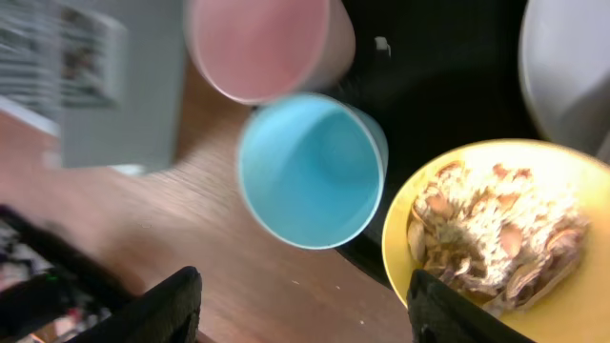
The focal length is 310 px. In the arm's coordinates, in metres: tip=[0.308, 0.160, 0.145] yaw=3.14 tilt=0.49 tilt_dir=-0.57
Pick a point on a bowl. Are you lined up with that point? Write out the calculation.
Bowl: pixel (564, 319)
Going straight down, the gripper lands at: (360, 217)
Gap right in the picture ≈ 0.101 m
Gap up in the picture ≈ -0.054 m
Picture right, in the arm's axes = (cos(yaw), sin(yaw)) = (cos(3.14), sin(3.14)) = (-1.000, 0.002)
Picture up, in the arm's axes = (-sin(yaw), cos(yaw)) = (-0.002, -1.000)
Move = gap right × picture right + gap up × picture up = 0.101 × (-1.000, 0.002) + (-0.054) × (-0.002, -1.000) = (-0.101, 0.054) m
Goal = tip + move = (0.308, 0.160) + (-0.101, 0.054) = (0.207, 0.214) m
Distance to move = √((-0.101)² + 0.054²) = 0.115 m
Lined up (within 0.02 m)? 0.115 ≥ 0.02, so no
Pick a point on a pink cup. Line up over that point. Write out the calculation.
Pink cup: pixel (268, 43)
Going straight down, the gripper lands at: (360, 217)
Gap right in the picture ≈ -0.064 m
Gap up in the picture ≈ 0.094 m
Picture right, in the arm's axes = (cos(yaw), sin(yaw)) = (cos(3.14), sin(3.14)) = (-1.000, 0.002)
Picture up, in the arm's axes = (-sin(yaw), cos(yaw)) = (-0.002, -1.000)
Move = gap right × picture right + gap up × picture up = -0.064 × (-1.000, 0.002) + 0.094 × (-0.002, -1.000) = (0.064, -0.094) m
Goal = tip + move = (0.308, 0.160) + (0.064, -0.094) = (0.372, 0.066) m
Distance to move = √(0.064² + (-0.094)²) = 0.114 m
Lined up before the move (within 0.02 m)? 0.114 ≥ 0.02, so no
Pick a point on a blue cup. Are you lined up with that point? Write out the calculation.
Blue cup: pixel (312, 163)
Going straight down, the gripper lands at: (360, 217)
Gap right in the picture ≈ -0.048 m
Gap up in the picture ≈ 0.019 m
Picture right, in the arm's axes = (cos(yaw), sin(yaw)) = (cos(3.14), sin(3.14)) = (-1.000, 0.002)
Picture up, in the arm's axes = (-sin(yaw), cos(yaw)) = (-0.002, -1.000)
Move = gap right × picture right + gap up × picture up = -0.048 × (-1.000, 0.002) + 0.019 × (-0.002, -1.000) = (0.048, -0.019) m
Goal = tip + move = (0.308, 0.160) + (0.048, -0.019) = (0.356, 0.141) m
Distance to move = √(0.048² + (-0.019)²) = 0.052 m
Lined up (within 0.02 m)? 0.052 ≥ 0.02, so no
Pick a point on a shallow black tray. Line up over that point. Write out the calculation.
Shallow black tray: pixel (437, 90)
Going straight down, the gripper lands at: (360, 217)
Gap right in the picture ≈ 0.030 m
Gap up in the picture ≈ 0.068 m
Picture right, in the arm's axes = (cos(yaw), sin(yaw)) = (cos(3.14), sin(3.14)) = (-1.000, 0.002)
Picture up, in the arm's axes = (-sin(yaw), cos(yaw)) = (-0.002, -1.000)
Move = gap right × picture right + gap up × picture up = 0.030 × (-1.000, 0.002) + 0.068 × (-0.002, -1.000) = (-0.030, -0.068) m
Goal = tip + move = (0.308, 0.160) + (-0.030, -0.068) = (0.278, 0.092) m
Distance to move = √((-0.030)² + (-0.068)²) = 0.074 m
Lined up before the move (within 0.02 m)? 0.074 ≥ 0.02, so no
